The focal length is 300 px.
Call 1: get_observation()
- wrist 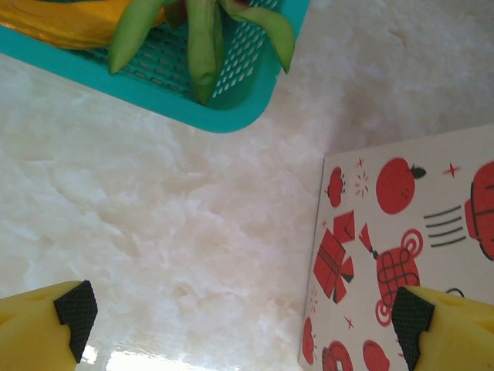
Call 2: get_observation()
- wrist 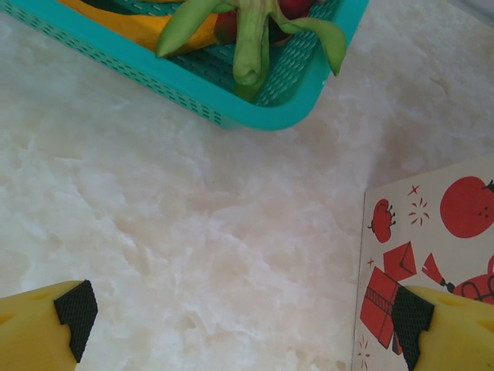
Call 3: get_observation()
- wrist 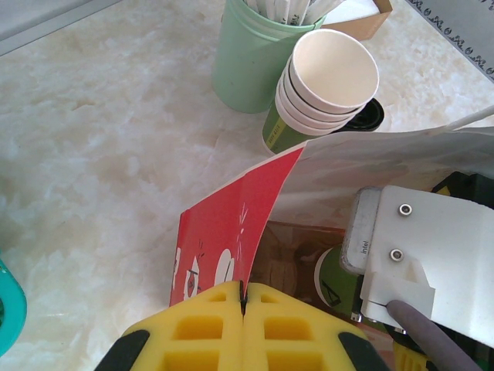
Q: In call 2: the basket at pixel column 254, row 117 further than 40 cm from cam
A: No
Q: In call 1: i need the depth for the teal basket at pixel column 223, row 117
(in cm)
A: 18.3 cm
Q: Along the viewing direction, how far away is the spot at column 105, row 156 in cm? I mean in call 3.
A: 37.1 cm
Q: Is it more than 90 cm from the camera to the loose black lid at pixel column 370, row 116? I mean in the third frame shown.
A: No
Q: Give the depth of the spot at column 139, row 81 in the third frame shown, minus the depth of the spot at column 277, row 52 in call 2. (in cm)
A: 12.4 cm
